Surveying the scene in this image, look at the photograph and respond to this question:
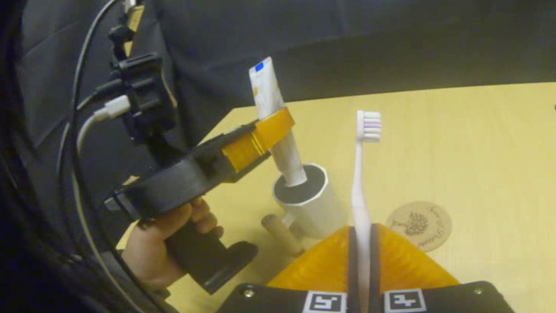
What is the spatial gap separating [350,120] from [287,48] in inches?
11.89

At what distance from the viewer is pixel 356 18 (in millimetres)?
477

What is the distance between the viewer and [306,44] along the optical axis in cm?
59.6

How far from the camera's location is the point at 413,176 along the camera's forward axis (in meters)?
0.338

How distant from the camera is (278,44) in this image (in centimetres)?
63.6

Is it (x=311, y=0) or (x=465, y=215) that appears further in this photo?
(x=311, y=0)

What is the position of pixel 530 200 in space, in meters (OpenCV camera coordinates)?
(0.320, 0.088, 0.195)

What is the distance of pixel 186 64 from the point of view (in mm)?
889

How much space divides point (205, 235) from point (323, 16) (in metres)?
0.585

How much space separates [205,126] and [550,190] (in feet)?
3.626

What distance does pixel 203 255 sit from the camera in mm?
185

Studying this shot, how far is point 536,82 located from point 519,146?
0.294 m

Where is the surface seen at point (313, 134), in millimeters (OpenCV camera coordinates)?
(80, -56, 555)

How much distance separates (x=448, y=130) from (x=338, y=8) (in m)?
0.414

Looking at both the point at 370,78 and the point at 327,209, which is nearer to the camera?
the point at 327,209

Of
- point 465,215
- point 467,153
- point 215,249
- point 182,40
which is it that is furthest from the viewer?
point 182,40

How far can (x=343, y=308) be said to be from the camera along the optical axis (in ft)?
0.226

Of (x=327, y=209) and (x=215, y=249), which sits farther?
(x=327, y=209)

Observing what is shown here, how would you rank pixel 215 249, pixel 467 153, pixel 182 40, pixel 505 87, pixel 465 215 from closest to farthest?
pixel 215 249
pixel 465 215
pixel 467 153
pixel 505 87
pixel 182 40

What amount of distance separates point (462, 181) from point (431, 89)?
1.143 feet

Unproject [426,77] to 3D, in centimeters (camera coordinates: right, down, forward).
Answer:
(35.5, -21.8, 49.3)

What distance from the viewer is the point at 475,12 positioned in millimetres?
307

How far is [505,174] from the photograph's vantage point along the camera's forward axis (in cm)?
24.8
